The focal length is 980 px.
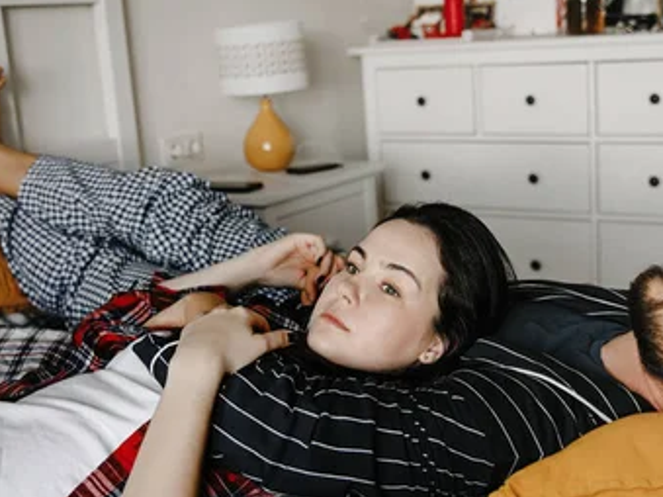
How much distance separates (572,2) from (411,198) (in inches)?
32.8

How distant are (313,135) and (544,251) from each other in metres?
0.89

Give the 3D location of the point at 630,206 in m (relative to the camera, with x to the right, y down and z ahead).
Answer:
(0.93, -0.13, 2.98)

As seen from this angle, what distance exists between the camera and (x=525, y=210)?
316cm

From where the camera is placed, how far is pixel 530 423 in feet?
3.79

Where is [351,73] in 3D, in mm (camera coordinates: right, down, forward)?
(73, -636, 3569)

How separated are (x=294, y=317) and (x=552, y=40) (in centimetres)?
172

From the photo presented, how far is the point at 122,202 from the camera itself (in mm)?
1942

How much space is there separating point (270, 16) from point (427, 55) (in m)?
0.52

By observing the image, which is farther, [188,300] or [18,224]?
[18,224]

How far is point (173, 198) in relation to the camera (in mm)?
1940

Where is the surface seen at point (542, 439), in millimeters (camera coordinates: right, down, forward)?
(254, 229, 1155)

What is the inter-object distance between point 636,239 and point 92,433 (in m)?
2.16

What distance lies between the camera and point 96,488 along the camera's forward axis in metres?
1.18

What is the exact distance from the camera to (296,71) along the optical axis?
9.21 feet

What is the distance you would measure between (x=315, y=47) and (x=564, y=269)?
1.13 meters

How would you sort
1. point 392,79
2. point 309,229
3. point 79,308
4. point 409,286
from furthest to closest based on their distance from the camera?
point 392,79 > point 309,229 > point 79,308 > point 409,286

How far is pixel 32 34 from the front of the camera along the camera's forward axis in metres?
2.42

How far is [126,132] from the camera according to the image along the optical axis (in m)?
2.65

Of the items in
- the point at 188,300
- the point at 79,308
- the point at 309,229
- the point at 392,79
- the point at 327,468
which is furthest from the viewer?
the point at 392,79

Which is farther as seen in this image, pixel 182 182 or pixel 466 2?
pixel 466 2

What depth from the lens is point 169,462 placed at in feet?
3.61

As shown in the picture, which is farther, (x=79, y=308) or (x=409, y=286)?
(x=79, y=308)
